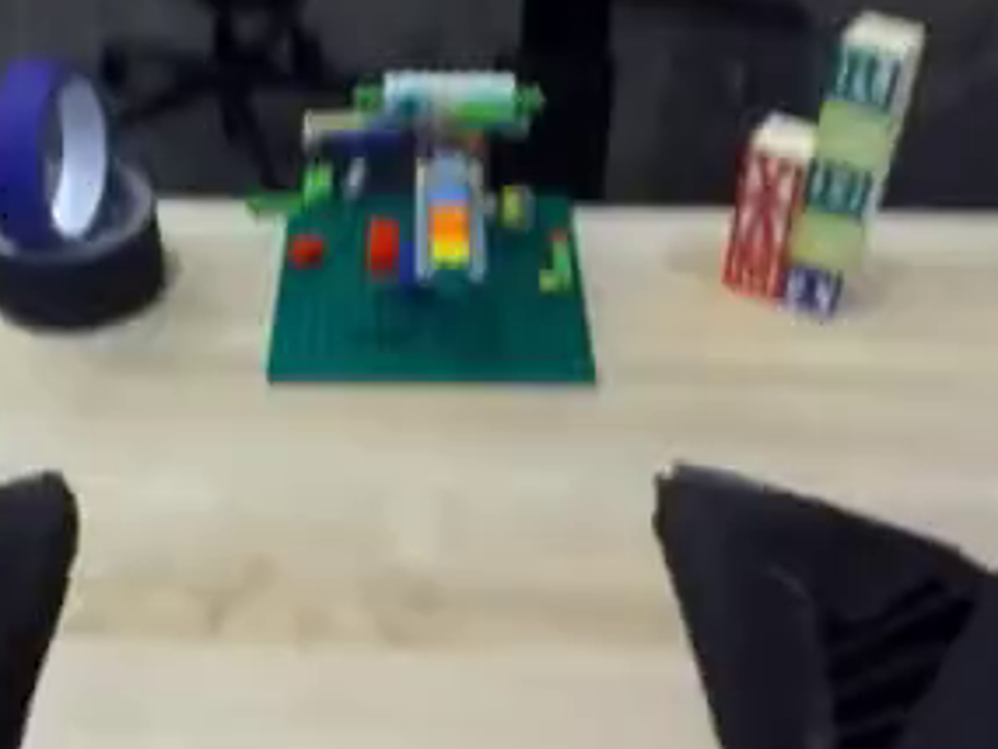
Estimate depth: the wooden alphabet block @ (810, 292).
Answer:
about 64.5 cm
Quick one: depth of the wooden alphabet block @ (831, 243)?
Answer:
about 62.2 cm
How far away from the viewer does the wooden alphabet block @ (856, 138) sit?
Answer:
about 58.5 cm
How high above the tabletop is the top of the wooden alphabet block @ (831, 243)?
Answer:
about 5.3 cm
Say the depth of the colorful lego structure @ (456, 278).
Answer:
about 57.8 cm
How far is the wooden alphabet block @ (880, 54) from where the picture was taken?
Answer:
about 55.6 cm
